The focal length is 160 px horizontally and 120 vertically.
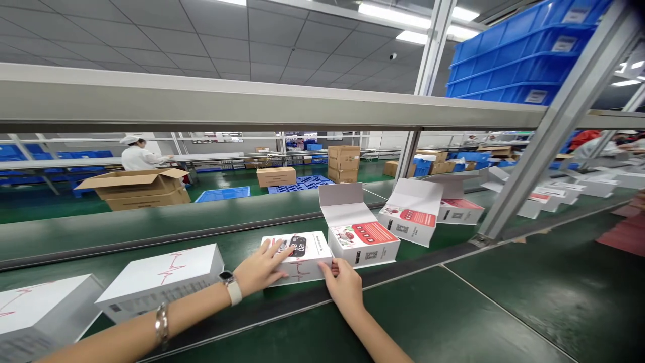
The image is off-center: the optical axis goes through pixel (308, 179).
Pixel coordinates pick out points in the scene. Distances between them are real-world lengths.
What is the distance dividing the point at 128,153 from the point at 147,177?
717mm

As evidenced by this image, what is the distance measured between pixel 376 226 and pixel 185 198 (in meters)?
2.55

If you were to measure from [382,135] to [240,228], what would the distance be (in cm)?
618.5

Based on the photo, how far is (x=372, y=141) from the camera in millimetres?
5368

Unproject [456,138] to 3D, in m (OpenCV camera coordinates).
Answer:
(5.382, -2.004, 5.694)

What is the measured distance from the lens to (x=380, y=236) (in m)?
0.42

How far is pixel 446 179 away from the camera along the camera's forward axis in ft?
2.17

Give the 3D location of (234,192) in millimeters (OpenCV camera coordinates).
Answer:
(-705, 159, 1480)

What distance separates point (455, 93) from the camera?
44.3cm

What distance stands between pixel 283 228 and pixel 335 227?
0.796 ft

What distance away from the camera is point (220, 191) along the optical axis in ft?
4.85

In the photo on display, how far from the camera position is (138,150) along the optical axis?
2.01m

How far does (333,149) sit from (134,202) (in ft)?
9.87

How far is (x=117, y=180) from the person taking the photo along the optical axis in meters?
1.75

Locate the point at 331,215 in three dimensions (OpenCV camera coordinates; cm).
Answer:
(7.3, 15.1, 50.2)

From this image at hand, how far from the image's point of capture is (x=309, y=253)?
0.36m

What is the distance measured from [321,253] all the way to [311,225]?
28.6cm

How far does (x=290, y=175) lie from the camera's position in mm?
2584
